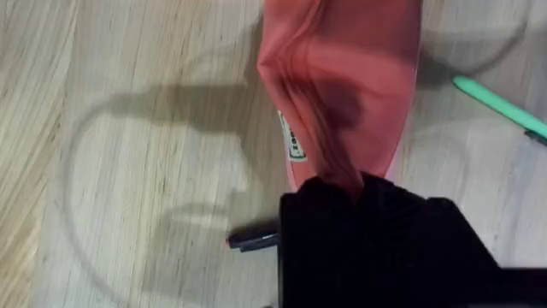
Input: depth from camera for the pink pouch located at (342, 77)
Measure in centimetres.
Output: 20.2 cm.
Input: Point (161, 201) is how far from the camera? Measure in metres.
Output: 0.241 m.
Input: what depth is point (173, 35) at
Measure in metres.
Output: 0.234 m.
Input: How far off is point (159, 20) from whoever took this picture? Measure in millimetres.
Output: 232 mm.
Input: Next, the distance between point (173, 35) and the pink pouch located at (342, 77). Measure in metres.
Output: 0.130 m.
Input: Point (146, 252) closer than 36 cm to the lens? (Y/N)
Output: Y.
